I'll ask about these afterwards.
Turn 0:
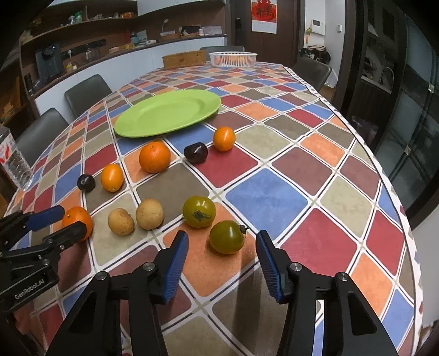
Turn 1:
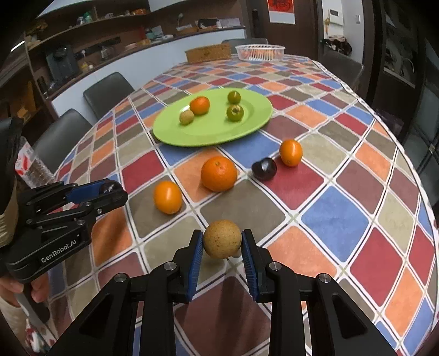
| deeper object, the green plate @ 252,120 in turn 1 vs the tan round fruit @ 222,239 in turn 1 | green plate |
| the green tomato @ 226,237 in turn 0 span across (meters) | 0.029 |
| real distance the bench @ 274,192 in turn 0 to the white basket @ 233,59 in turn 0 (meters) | 0.828 |
